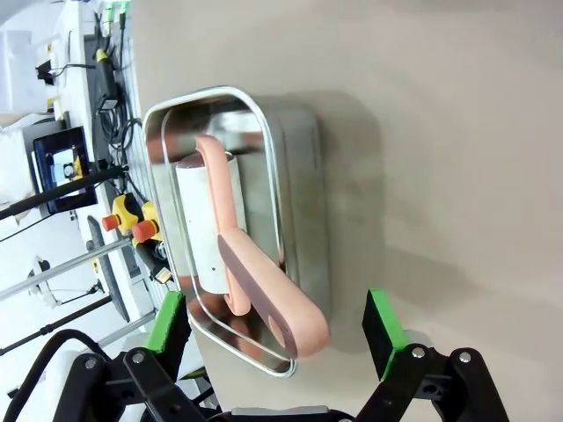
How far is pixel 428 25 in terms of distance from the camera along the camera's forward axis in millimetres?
122

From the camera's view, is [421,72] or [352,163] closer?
[421,72]

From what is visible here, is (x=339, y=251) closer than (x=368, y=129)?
No

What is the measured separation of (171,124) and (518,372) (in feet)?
0.94

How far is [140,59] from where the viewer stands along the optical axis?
0.952ft

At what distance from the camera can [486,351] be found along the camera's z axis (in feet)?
0.50

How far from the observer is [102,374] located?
80mm

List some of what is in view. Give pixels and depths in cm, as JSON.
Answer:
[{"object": "handle", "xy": [264, 294], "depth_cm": 13.6}, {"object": "pink-handled scrubber", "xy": [207, 220], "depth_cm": 21.6}]

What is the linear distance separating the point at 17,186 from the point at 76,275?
23.18 inches

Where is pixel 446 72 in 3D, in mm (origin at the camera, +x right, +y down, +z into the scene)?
(77, -67, 126)

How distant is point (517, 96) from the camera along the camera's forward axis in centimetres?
10.7

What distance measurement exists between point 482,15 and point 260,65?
0.457ft

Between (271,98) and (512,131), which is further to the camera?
(271,98)

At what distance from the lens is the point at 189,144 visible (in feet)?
0.78

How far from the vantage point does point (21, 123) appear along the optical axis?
41.74 inches

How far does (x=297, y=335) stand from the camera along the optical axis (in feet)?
0.37

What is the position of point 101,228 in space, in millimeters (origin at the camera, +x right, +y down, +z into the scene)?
(-591, 40, 921)

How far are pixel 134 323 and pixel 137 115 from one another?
0.67 metres
